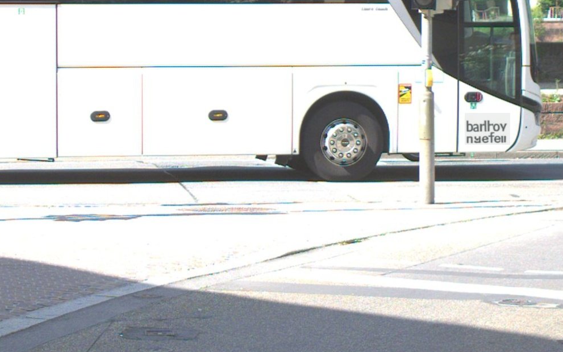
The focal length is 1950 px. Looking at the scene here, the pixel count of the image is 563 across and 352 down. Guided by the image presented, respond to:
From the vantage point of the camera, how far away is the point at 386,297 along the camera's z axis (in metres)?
13.8

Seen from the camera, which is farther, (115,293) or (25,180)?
(25,180)

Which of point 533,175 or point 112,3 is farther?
point 533,175

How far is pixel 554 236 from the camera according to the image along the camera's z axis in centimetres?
1839

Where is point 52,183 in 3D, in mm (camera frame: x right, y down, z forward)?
(-2876, 90, 24372)

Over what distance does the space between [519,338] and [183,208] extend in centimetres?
936

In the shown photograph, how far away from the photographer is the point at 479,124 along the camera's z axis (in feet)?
81.6

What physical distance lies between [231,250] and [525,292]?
9.24 ft

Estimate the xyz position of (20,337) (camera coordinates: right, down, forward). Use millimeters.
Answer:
(-1537, 945, 11420)

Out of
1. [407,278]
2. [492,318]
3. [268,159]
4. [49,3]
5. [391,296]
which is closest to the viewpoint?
[492,318]

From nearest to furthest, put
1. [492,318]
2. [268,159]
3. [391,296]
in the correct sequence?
[492,318]
[391,296]
[268,159]

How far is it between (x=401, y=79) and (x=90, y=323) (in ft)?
42.4

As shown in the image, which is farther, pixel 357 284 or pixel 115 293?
pixel 357 284

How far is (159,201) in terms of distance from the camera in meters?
21.9

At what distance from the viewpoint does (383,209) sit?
2032cm

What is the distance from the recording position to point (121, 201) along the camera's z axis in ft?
71.9

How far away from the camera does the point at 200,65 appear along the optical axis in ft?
79.3

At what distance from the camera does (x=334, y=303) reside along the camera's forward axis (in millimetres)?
13434

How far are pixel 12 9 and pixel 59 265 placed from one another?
379 inches

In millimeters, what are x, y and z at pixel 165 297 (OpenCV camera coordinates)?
(-807, 838, 13552)

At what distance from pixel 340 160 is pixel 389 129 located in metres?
0.74

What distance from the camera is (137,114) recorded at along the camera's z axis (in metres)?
24.1

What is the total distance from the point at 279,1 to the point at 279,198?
3.24m
